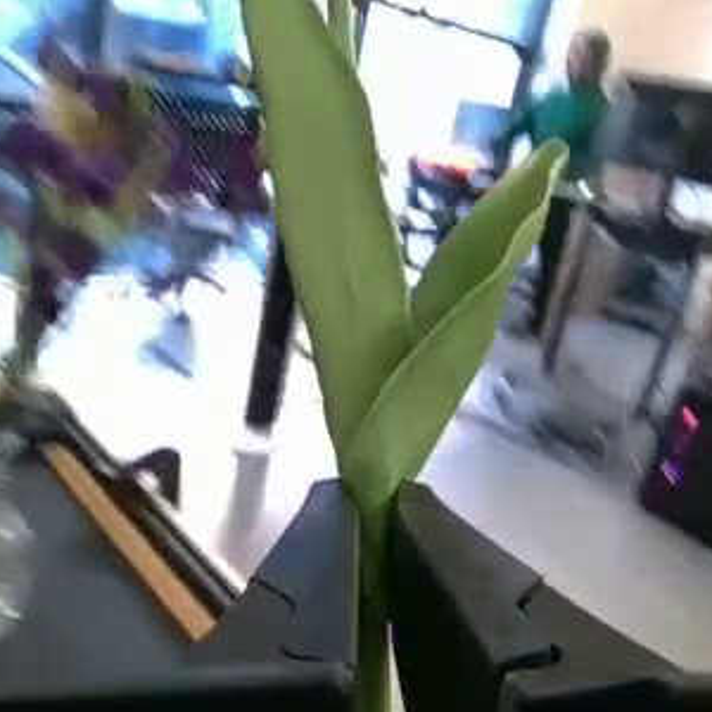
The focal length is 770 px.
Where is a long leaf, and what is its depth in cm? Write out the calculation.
Position in the image: (321, 148)
Opposite edges: (278, 211), (380, 189)
Span in pixels = sqrt((380 - 278)**2 + (211 - 189)**2) = 104 px
Physical span ~ 1.5 cm
Depth = focal length * physical span / span in pixels = 770 * 1.5 / 104 = 11.1 cm
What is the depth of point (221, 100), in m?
2.333
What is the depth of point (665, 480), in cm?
297.1
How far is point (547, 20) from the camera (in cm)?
460.2
